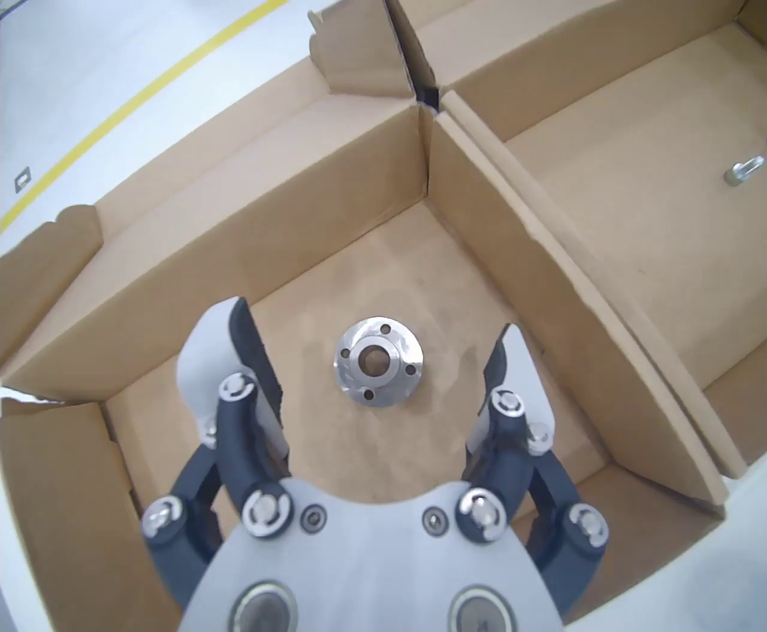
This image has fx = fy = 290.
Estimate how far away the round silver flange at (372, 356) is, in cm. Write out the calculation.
True span: about 5.6 cm
Opposite edges: (346, 331), (410, 394)
Apparent span = sqrt((410 - 346)^2 + (394 - 331)^2) = 90 px
Distance = focal length * true span / apparent span = 290 * 5.6 / 90 = 18.0 cm
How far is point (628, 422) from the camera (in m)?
0.124
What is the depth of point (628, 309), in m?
0.109
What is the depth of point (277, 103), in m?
0.303
